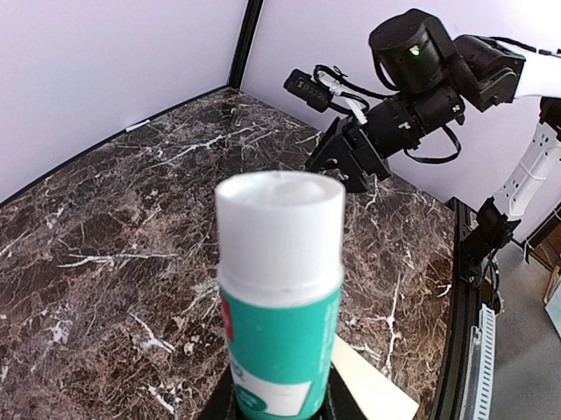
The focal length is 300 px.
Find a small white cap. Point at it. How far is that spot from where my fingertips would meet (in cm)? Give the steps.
Where the fingertips would meet: pixel (280, 370), depth ≈ 9.2 cm
Small white cap: pixel (281, 216), depth ≈ 4.0 cm
Forward = object depth − fingertip depth = 4.0 − 9.2 = -5.2 cm
Right of the fingertips ≈ -0.1 cm
Down from the fingertips ≈ -5.3 cm
Straight-line distance = √(forward² + right² + down²) = √((-5.2)² + (-0.1)² + (-5.3)²) = 7.4 cm
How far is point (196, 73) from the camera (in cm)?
69.9
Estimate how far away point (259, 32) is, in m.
0.754
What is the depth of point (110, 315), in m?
0.310
